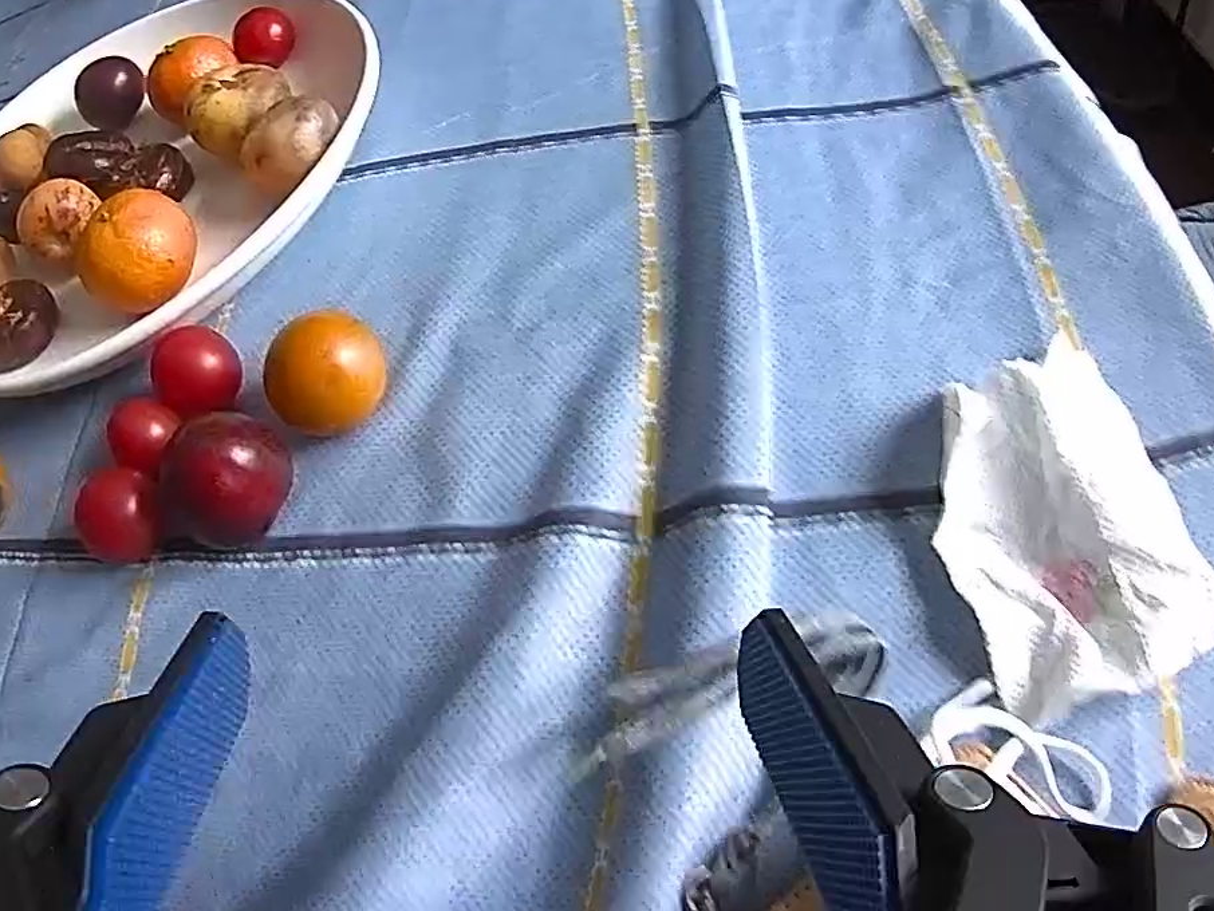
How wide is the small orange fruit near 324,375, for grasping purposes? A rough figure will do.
37 mm.
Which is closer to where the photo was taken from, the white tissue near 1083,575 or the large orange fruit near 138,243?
The white tissue.
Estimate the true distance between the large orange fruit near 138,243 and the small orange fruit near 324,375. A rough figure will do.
96 mm.
